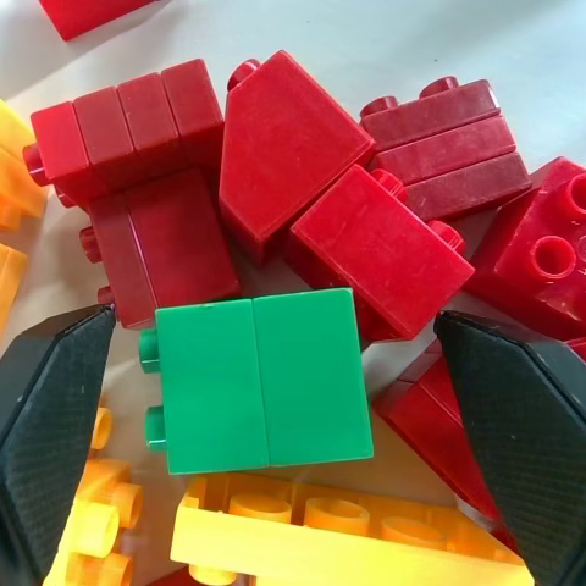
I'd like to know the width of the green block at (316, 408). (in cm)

1.8 cm

